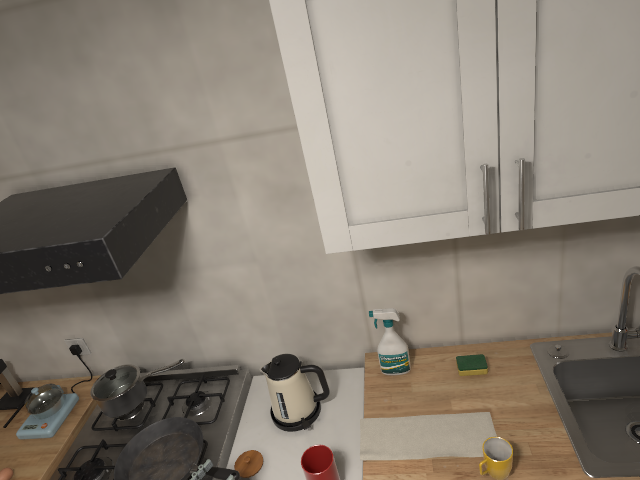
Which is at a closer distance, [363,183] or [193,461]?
[363,183]

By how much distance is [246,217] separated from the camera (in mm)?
1530

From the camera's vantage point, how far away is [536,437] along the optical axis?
1326mm

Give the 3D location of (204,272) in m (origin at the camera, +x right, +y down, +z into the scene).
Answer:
(-0.410, 0.115, 1.655)

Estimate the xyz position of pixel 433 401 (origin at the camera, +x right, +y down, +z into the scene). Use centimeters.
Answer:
(36.7, 52.2, 150.6)

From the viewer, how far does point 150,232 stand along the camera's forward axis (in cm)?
126.5

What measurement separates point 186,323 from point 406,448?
36.07 inches

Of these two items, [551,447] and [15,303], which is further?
[15,303]

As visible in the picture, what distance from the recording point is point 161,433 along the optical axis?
5.150 feet

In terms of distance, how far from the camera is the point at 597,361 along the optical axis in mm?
1527

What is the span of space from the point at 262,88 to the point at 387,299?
2.682 ft

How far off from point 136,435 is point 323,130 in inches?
47.05

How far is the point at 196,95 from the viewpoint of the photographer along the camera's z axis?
134.8 cm

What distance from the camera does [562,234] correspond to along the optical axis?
4.765 feet

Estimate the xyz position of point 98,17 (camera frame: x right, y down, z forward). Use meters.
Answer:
(-0.603, -0.606, 1.268)

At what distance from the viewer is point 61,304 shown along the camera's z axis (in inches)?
70.65

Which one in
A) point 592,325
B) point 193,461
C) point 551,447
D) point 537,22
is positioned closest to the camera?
point 537,22

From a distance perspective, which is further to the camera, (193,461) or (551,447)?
(193,461)

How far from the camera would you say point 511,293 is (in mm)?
1576

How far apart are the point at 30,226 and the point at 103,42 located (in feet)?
1.786

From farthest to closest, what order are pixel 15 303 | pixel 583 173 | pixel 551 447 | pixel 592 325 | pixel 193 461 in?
pixel 15 303 > pixel 592 325 > pixel 193 461 > pixel 551 447 > pixel 583 173

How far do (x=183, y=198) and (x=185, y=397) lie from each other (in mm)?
757

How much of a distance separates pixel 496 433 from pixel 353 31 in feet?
3.817
